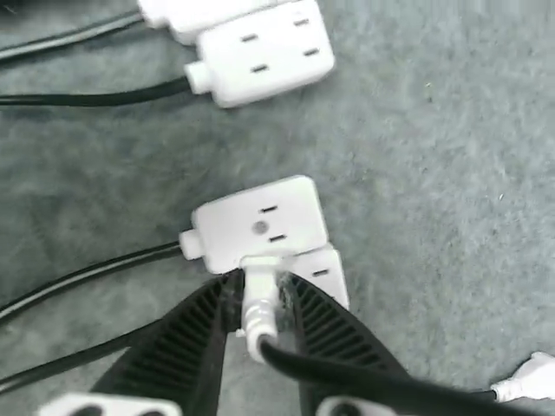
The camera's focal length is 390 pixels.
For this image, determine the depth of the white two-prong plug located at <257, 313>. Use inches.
4.3 in
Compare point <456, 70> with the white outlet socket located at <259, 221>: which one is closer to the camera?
the white outlet socket located at <259, 221>
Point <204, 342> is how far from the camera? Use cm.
9.4 cm
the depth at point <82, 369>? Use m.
0.156 m
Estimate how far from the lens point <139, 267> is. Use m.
0.159 m
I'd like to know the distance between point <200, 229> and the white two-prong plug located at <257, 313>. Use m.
0.052 m
